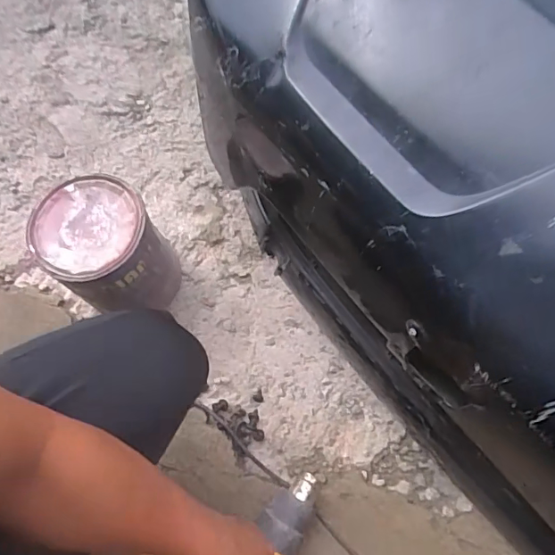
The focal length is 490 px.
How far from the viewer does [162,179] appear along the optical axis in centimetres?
95.6

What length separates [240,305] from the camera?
84.9 cm

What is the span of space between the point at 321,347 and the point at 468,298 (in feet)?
1.57

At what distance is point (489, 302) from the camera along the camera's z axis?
340mm

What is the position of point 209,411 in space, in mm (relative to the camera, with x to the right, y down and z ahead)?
(-107, 210, 772)

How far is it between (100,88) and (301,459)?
858 mm

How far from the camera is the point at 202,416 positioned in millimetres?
770

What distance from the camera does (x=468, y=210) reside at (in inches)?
13.62

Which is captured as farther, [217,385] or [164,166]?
[164,166]

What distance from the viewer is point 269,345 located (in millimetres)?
821

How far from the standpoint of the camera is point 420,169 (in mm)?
365

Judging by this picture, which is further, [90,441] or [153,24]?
[153,24]

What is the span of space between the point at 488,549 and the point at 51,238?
2.448ft

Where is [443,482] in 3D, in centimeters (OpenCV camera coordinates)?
(24.7, 30.6, 73.7)

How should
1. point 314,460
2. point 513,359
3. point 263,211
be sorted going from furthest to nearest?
point 314,460, point 263,211, point 513,359

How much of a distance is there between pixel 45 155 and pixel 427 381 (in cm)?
87.9

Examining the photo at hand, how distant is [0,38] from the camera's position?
1094mm

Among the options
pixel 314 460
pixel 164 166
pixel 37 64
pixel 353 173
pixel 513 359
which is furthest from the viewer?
pixel 37 64

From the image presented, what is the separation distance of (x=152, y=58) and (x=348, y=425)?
2.864 feet

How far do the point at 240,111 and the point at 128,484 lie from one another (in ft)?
1.16

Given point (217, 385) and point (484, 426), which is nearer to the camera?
point (484, 426)

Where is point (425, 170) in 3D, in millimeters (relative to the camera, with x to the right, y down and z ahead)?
(109, -79, 364)

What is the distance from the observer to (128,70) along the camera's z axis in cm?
106.6
